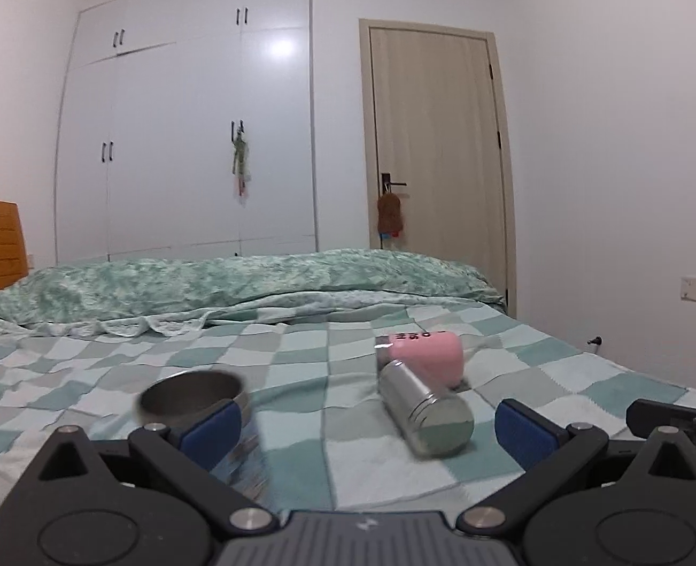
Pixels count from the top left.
What's the camera's distance to the plain steel cup at x=427, y=412? Reply in plain English.
Looks like 34.3 centimetres.
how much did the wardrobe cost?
Can't tell the price from a photo.
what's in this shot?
A gripper over a bed with a checked sheet, with a few metal and pink cylindrical containers on it and a wardrobe and door behind.
What is the Euclidean distance between the point at x=193, y=391 and the point at x=552, y=431? Reply in plain English.
~24.3 centimetres
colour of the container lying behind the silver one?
mostly pink
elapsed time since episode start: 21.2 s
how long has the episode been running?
21.2 s
